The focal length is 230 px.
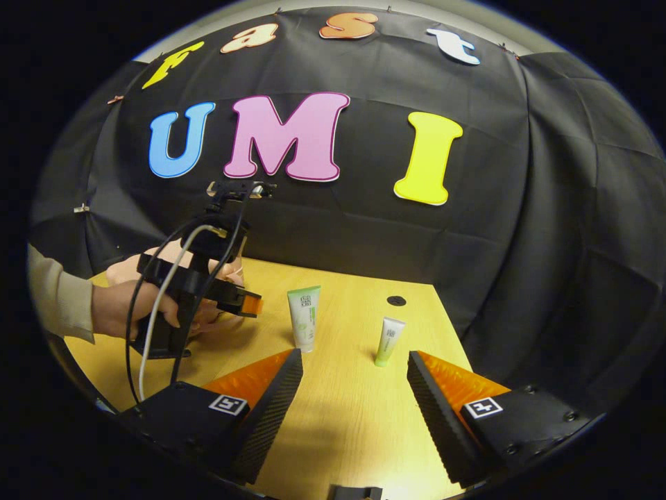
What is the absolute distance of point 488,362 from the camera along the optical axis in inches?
22.00

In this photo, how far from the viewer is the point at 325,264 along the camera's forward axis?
0.715 meters

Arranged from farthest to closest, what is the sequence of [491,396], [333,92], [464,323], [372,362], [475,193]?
1. [464,323]
2. [475,193]
3. [333,92]
4. [372,362]
5. [491,396]

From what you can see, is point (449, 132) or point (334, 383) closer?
point (334, 383)

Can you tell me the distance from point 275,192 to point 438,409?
63.7 cm

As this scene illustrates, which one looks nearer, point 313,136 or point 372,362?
point 372,362

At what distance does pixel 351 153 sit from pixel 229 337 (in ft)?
1.894

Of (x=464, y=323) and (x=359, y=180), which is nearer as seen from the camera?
(x=359, y=180)

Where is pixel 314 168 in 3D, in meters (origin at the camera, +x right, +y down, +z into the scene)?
(-0.053, -0.249, 0.561)

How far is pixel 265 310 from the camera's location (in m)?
0.497

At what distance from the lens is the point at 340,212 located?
2.028 ft

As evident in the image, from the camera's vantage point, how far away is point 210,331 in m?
0.388

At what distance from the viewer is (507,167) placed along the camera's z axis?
0.496m

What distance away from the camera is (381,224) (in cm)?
62.0

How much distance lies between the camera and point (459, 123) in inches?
18.60

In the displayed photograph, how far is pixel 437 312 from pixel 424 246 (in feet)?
0.759

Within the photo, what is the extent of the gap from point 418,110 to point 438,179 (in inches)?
9.68

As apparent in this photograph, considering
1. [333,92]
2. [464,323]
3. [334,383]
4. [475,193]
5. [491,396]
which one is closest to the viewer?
[491,396]

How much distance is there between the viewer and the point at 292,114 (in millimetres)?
501

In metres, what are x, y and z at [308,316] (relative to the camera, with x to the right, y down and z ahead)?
(-0.042, 0.122, 0.347)

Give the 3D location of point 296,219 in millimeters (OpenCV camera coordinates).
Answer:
(-108, -103, 641)

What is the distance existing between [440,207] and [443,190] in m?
0.059

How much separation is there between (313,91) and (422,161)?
0.391m
